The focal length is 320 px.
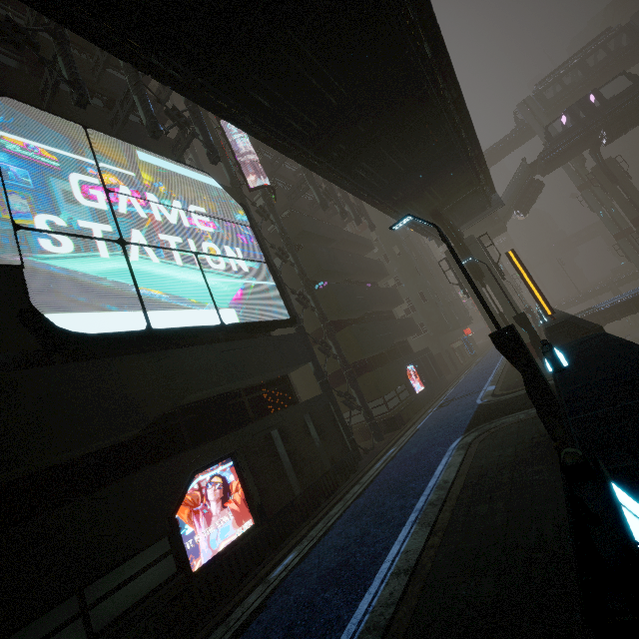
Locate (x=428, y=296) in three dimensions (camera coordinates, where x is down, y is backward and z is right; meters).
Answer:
(-2.53, -34.44, 11.78)

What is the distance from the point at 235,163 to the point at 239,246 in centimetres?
817

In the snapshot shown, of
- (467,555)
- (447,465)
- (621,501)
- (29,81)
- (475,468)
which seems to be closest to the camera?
(621,501)

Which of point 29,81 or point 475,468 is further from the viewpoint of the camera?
point 29,81

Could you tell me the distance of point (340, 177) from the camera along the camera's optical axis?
13.3m

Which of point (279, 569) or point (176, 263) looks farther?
point (176, 263)

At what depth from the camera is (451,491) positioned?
7805mm

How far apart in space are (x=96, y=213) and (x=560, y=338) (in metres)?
18.9

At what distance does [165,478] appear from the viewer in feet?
26.1

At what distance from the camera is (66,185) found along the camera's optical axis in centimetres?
947

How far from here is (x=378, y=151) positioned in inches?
498

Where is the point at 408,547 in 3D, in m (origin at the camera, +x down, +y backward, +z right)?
(4.54, -6.36, 1.78)

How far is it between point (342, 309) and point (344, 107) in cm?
1134

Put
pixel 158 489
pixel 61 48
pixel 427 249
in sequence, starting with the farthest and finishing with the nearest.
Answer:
pixel 427 249 > pixel 61 48 > pixel 158 489

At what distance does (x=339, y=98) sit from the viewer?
9.58 m

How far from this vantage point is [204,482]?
8.61 meters

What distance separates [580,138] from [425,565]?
159 feet

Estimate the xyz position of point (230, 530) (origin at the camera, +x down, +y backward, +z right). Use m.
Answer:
(5.63, -8.52, -2.38)

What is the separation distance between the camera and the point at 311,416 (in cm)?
1284

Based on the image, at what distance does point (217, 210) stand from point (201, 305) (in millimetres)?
5545

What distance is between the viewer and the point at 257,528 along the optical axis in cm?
903

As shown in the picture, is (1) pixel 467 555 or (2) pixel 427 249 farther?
(2) pixel 427 249

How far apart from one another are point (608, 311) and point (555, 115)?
40474 mm
